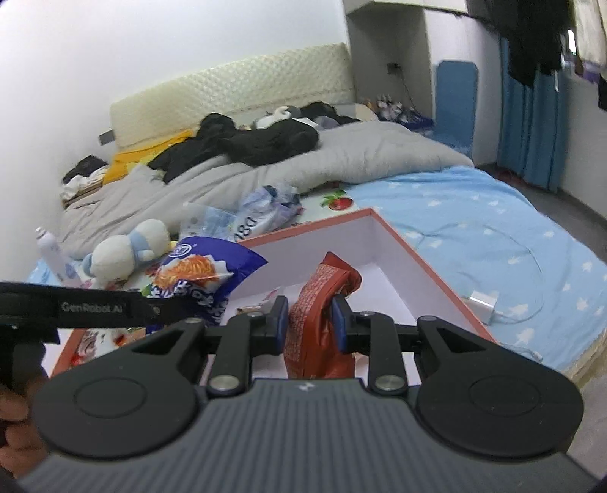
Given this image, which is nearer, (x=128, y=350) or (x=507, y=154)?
(x=128, y=350)

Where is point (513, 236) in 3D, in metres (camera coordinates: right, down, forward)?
(0.459, 0.004, 0.506)

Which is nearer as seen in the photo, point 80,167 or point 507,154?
point 80,167

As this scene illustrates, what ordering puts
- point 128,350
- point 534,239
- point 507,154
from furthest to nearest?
point 507,154, point 534,239, point 128,350

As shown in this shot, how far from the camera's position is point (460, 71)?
1.269 m

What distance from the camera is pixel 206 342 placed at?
3.33 inches

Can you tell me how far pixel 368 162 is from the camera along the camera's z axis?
0.811 m

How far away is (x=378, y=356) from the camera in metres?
0.068

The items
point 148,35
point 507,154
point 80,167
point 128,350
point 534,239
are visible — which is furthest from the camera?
point 507,154

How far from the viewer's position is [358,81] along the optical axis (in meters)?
1.878

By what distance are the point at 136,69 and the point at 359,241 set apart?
2.152m

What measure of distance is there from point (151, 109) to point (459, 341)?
2213mm

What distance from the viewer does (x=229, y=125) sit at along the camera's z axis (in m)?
1.218

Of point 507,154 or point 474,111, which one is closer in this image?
point 474,111

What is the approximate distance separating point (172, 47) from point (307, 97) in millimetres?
1111

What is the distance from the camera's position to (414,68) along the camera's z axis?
1652 mm

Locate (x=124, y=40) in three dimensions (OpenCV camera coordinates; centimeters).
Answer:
(-139.8, -148.3, 140.6)

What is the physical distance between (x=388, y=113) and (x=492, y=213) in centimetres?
158.0

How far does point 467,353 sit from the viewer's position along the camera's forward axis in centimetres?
6.1

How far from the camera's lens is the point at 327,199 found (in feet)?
2.585

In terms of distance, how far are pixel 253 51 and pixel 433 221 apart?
5.976 ft

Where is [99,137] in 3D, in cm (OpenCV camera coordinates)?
(-170.8, -79.9, 174.2)

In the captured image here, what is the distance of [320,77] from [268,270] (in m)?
1.786
